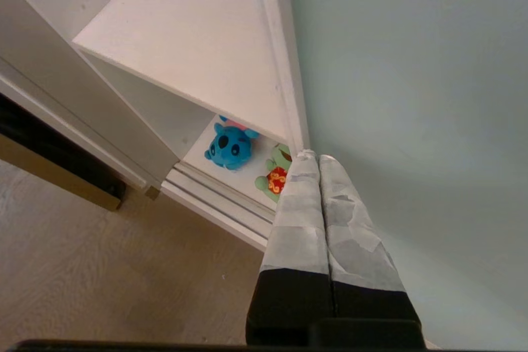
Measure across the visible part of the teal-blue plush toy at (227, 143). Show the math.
True size ≈ 11.3 cm
Edges: (214, 138), (251, 152)
Size in pixels = sqrt((251 - 214)^2 + (152 - 138)^2) = 40 px
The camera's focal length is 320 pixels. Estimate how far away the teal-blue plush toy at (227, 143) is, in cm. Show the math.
Distance from the camera = focal length * true size / size in pixels = 320 * 11.3 / 40 = 90.4 cm
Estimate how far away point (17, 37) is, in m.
0.514
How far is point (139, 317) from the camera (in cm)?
90.4
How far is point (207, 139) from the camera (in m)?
1.010
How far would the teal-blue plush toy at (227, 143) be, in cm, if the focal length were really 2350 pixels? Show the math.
Distance from the camera = focal length * true size / size in pixels = 2350 * 11.3 / 40 = 663.9 cm
